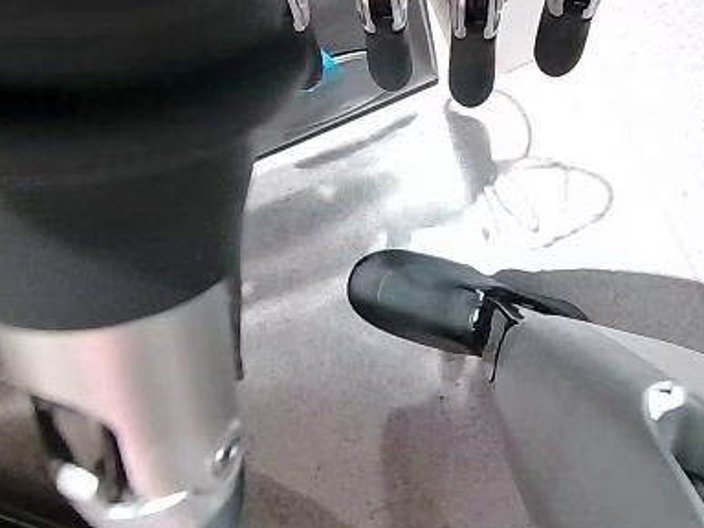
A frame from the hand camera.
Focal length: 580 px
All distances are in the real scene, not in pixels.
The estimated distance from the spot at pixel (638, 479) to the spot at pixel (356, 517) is 18.7 in.
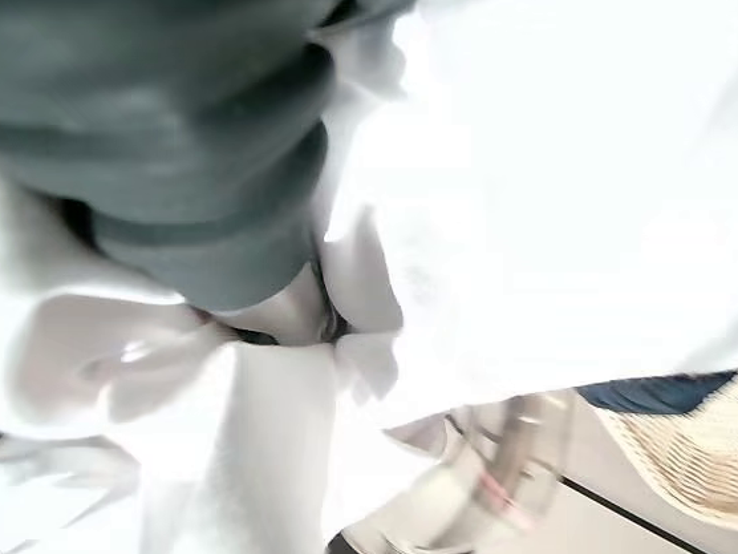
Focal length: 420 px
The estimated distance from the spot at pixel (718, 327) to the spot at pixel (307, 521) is 4.2 in.
